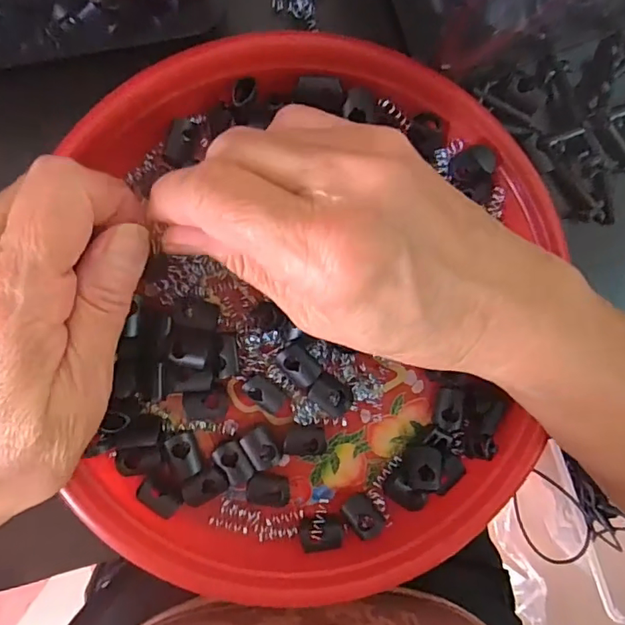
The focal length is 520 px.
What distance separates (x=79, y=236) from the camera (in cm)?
15.8

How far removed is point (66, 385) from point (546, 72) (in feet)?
0.817

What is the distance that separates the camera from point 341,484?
25.2cm

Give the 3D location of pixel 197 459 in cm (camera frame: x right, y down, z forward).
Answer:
(-5.2, 6.7, 23.8)

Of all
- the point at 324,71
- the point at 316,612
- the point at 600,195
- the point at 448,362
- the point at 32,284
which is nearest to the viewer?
the point at 32,284

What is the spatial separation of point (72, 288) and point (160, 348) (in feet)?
0.243

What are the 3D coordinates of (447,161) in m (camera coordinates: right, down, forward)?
(0.062, -0.069, 0.239)

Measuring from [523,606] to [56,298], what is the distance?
1.177m

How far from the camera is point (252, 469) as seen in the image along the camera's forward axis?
0.240 metres

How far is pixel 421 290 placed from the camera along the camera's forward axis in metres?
0.149

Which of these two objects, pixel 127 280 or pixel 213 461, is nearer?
pixel 127 280

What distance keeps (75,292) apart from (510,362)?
0.143 metres

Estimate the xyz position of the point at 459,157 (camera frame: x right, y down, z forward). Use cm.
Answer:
(6.7, -7.0, 23.7)

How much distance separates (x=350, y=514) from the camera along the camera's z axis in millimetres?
244

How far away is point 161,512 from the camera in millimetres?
233

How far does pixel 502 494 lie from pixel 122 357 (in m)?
0.184

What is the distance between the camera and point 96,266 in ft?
0.544

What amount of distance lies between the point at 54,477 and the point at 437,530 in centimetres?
16.8

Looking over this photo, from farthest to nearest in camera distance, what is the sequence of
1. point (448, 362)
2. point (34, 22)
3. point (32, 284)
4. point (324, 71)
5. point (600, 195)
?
point (600, 195) > point (324, 71) > point (34, 22) > point (448, 362) > point (32, 284)

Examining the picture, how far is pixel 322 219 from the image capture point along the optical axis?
13.3 cm

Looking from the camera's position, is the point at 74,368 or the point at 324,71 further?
the point at 324,71

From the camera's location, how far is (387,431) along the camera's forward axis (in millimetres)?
254

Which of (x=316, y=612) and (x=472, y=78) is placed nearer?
(x=472, y=78)
